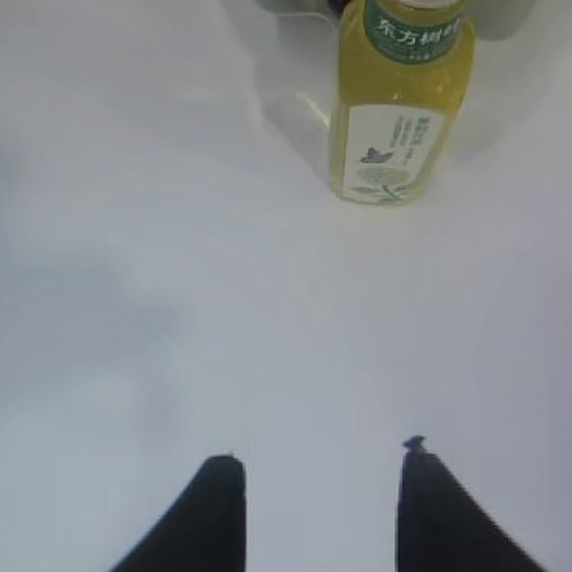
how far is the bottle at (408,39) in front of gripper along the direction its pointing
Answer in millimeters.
~225 mm

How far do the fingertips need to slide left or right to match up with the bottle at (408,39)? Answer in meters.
Right: 0.037 m

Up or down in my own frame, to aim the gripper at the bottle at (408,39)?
Up

